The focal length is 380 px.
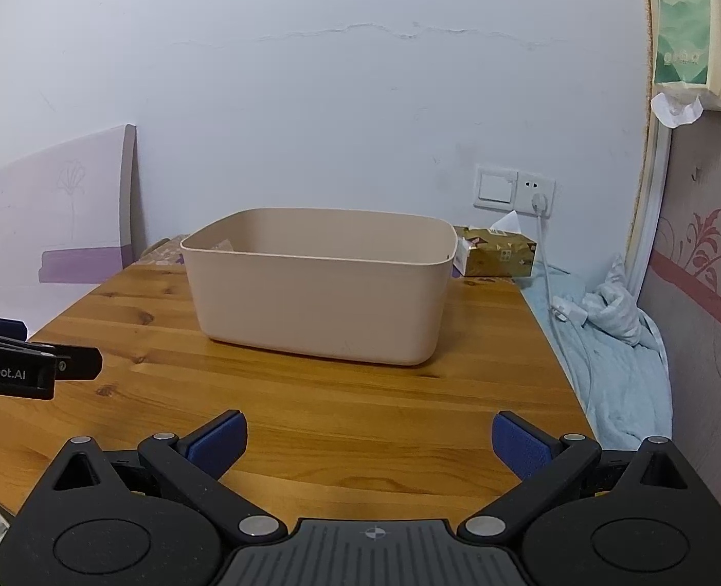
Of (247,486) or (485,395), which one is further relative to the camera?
(485,395)

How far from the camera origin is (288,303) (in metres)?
0.36

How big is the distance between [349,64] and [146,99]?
0.49 metres

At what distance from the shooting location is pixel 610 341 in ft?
1.87

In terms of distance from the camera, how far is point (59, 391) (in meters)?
0.32

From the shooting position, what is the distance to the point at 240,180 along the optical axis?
80.0 centimetres

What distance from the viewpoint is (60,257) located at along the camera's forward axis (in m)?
0.80

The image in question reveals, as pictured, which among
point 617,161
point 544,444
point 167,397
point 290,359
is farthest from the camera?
point 617,161

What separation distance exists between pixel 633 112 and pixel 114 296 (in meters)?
1.09

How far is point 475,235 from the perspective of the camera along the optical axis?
0.63 m

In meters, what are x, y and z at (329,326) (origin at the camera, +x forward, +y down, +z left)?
(0.369, 0.032, 0.030)

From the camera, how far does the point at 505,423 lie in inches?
4.56

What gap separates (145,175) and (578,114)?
1.00 meters

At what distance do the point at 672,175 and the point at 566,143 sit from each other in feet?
0.83

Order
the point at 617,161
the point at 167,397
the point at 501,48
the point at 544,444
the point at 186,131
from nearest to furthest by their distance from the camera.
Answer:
the point at 544,444, the point at 167,397, the point at 501,48, the point at 617,161, the point at 186,131

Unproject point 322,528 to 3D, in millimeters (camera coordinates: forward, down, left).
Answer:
(54, 38, 7)

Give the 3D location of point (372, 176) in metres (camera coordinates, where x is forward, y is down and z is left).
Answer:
(0.771, -0.242, -0.024)

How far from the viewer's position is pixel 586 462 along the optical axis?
0.07m

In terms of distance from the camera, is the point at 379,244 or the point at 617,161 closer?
the point at 379,244

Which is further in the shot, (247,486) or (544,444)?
(247,486)

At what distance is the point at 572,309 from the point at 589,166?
0.34 meters

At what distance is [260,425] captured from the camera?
1.020 feet

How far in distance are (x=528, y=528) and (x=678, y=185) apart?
0.86 m
